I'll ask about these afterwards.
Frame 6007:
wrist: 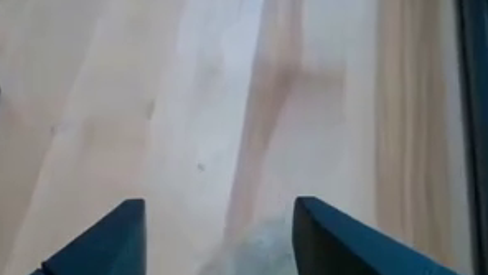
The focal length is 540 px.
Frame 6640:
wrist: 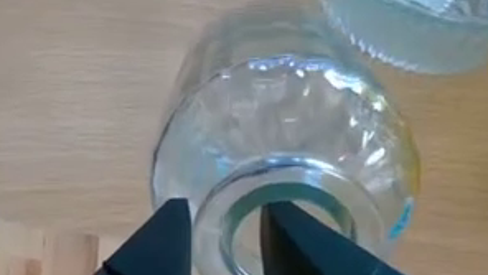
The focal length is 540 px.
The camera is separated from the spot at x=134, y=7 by 20.9cm.
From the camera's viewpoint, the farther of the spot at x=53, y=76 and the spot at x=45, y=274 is the spot at x=45, y=274.
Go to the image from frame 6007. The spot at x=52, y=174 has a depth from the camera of 23.5cm.
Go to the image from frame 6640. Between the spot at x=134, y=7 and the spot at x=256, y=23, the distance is 5.1cm.
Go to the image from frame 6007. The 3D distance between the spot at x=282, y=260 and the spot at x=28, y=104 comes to 14.4cm.
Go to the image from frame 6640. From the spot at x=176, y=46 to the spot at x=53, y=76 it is 5.5cm.
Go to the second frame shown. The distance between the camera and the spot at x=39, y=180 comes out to 21.4cm.
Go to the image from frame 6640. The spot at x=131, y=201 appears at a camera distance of 20.6cm.
